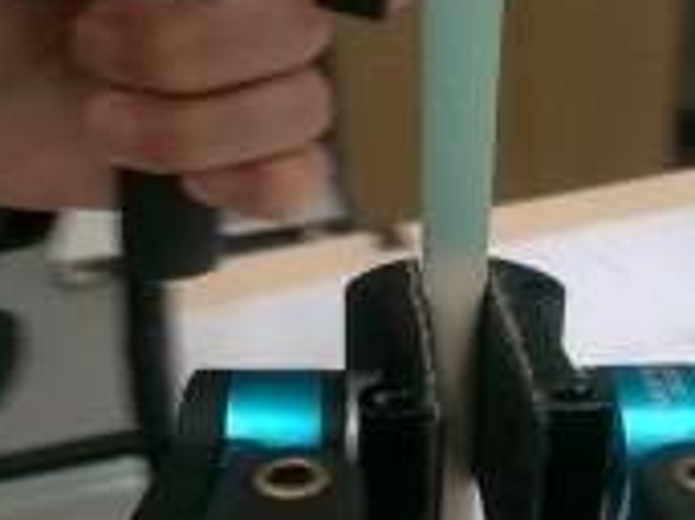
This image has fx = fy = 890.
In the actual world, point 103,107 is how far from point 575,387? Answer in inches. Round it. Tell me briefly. Roughly 6 in in a straight line.
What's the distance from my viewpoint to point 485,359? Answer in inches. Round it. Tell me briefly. Close to 4 in.
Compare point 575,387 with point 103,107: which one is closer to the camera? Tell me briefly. point 575,387
